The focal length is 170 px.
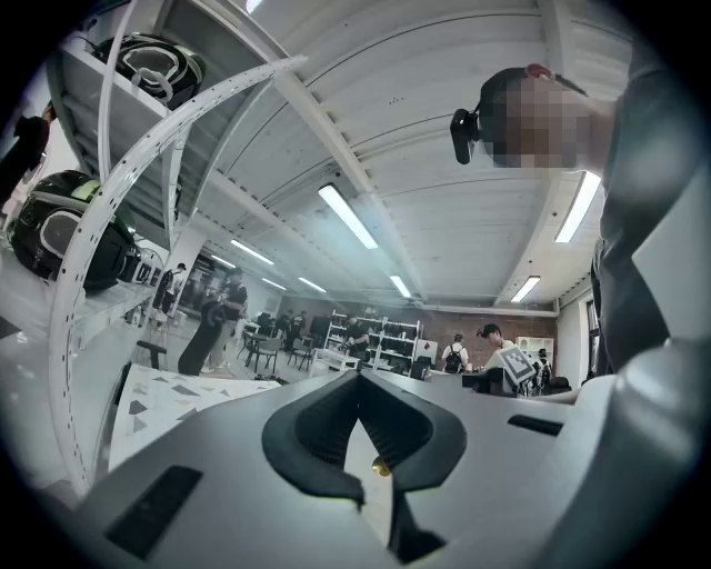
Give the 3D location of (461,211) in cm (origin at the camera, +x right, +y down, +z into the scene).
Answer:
(135.0, -93.4, 184.7)

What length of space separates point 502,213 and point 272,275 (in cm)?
551.9

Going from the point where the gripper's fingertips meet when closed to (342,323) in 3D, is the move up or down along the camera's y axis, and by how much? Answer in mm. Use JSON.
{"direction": "down", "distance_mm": 1023}

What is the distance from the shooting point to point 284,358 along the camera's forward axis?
4.310m

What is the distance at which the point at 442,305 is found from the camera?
168.42 inches

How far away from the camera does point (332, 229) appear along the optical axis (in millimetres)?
2947

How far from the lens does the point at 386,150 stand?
139.8 centimetres

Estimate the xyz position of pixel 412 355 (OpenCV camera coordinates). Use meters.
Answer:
(1.417, 1.783, 3.916)

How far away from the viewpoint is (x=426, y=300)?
444.1 centimetres

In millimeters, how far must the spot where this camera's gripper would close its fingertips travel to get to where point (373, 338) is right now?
4675

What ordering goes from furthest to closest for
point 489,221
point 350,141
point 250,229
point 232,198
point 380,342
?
point 380,342
point 250,229
point 232,198
point 489,221
point 350,141

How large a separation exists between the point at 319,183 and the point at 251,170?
3.411 ft

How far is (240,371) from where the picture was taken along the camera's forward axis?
2481 millimetres

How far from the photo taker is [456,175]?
55.89 inches

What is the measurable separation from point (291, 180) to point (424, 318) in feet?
13.968

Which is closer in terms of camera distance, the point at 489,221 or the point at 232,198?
the point at 489,221

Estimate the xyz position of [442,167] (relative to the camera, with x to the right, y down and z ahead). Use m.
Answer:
(0.878, -1.195, 1.391)

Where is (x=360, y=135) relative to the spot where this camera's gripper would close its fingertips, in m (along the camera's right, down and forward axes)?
(0.031, -1.487, 1.182)

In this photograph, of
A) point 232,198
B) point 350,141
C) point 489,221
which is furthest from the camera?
point 232,198

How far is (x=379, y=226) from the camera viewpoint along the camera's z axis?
258.2cm

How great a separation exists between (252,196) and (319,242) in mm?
1587

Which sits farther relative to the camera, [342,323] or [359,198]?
[342,323]

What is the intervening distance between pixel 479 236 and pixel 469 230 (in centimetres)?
21.6

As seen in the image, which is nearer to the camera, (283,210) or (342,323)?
(283,210)

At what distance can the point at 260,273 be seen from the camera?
491.8cm

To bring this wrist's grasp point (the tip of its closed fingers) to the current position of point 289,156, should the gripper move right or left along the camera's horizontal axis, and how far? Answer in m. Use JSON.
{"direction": "left", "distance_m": 0.808}

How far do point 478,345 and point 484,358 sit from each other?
38.7cm
